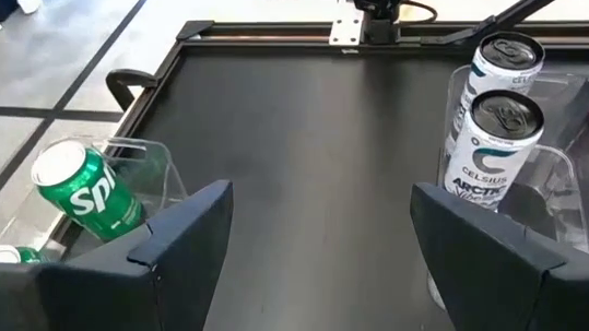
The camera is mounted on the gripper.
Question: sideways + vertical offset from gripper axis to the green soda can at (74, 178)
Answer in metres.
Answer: Go 0.227 metres to the left and 0.103 metres down.

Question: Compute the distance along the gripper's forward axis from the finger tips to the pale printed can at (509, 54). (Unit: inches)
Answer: Looks like 9.4 inches.

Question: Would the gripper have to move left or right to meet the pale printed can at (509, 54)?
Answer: That's right.

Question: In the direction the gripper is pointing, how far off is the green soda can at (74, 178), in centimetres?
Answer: Still 21.8 centimetres.

